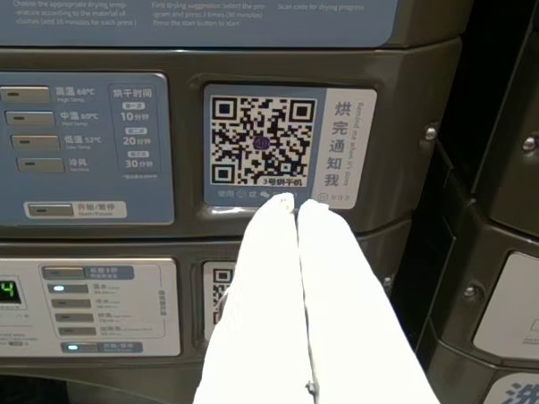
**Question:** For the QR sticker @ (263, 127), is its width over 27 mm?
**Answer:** Yep.

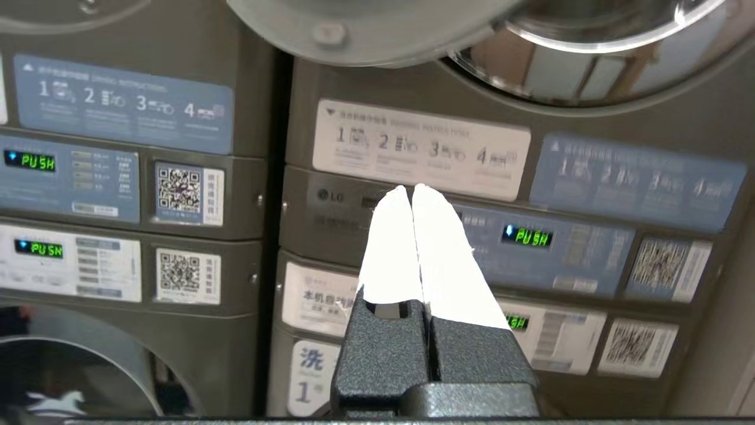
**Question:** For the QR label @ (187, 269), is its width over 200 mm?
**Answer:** Nope.

